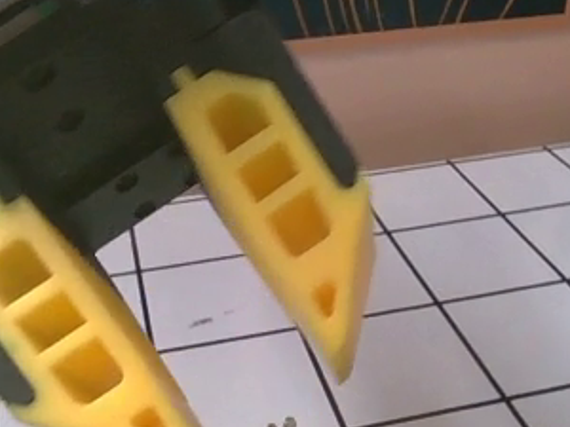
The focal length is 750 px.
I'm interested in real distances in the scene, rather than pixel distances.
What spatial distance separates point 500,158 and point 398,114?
107 millimetres

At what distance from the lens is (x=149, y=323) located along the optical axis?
1.678 ft

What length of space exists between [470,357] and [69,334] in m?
0.379

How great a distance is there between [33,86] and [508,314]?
42.7 centimetres

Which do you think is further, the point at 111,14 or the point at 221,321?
the point at 221,321

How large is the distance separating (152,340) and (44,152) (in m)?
0.350

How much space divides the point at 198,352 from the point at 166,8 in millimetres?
359

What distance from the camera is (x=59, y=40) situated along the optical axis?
0.150 m

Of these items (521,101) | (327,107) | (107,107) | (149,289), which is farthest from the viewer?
(521,101)

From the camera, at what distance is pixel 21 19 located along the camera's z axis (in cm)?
15.3

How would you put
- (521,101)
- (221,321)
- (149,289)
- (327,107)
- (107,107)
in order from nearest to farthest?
1. (107,107)
2. (221,321)
3. (149,289)
4. (327,107)
5. (521,101)

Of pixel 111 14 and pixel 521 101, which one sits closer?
pixel 111 14

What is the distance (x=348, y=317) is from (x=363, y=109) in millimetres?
614

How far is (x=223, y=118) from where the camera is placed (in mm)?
151

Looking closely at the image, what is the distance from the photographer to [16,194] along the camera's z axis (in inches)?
5.66

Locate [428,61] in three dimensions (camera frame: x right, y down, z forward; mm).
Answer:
(136, -142, 736)

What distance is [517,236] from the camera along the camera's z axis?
1.972 ft

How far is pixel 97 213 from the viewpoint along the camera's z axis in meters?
0.188

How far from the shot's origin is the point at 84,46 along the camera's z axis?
0.152m

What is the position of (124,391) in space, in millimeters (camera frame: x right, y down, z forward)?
(-30, 33, 136)

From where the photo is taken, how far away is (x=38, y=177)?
168 millimetres

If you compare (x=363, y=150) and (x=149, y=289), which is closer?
(x=149, y=289)

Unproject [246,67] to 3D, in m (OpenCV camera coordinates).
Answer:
(-0.008, -0.028, 0.150)
